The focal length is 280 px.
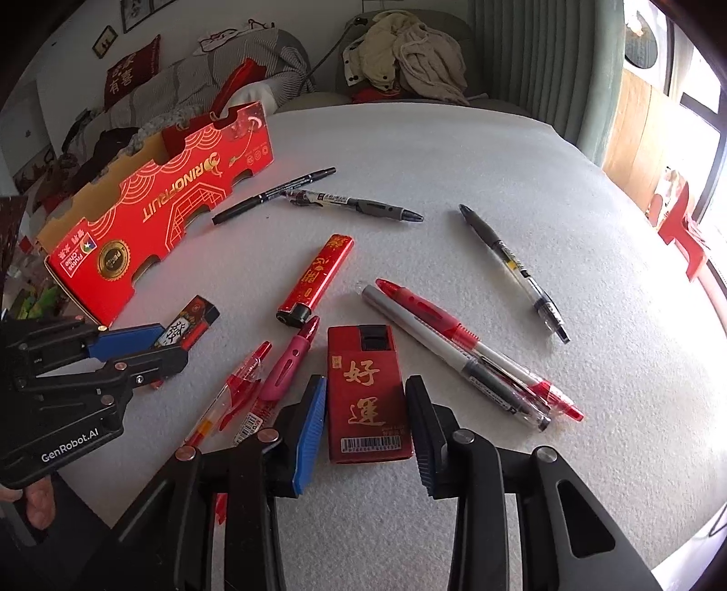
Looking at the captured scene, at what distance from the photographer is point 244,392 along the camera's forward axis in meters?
0.131

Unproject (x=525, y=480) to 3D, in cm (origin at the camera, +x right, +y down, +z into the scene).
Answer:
(4.7, 5.0, 6.2)

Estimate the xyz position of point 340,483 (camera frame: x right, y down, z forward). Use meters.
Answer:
(-0.012, 0.076, 0.107)

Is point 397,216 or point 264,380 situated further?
point 397,216

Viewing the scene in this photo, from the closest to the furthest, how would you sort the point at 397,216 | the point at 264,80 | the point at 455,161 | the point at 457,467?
1. the point at 457,467
2. the point at 397,216
3. the point at 455,161
4. the point at 264,80

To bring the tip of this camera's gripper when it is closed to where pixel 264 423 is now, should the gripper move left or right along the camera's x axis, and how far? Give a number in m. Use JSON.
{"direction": "left", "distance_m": 0.051}

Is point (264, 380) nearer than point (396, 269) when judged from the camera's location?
Yes

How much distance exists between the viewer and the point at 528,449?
10.7cm

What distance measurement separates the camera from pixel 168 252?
0.713ft

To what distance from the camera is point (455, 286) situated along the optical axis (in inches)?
6.75

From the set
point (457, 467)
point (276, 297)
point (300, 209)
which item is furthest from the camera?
point (300, 209)

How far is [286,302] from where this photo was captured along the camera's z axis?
0.160 meters

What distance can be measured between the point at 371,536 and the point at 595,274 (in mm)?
240

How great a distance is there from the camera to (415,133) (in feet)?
1.176

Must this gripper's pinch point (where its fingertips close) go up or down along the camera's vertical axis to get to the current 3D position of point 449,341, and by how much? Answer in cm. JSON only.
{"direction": "up", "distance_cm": 2.1}

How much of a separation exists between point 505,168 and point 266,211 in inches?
11.01

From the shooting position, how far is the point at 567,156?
1.086 feet

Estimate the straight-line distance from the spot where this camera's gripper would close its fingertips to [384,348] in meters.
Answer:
0.021

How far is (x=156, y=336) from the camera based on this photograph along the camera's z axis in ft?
0.488

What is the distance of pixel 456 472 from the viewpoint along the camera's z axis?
0.068 metres

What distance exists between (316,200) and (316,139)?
0.693 feet

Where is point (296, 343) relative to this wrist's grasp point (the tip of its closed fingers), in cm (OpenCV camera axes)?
(-3.8, -1.9, 1.5)

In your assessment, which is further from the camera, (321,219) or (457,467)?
(321,219)

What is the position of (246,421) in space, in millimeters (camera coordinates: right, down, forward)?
(-59, 55, 122)

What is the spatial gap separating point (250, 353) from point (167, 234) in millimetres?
169

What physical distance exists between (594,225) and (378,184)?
236 millimetres

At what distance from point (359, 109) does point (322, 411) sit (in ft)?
1.921
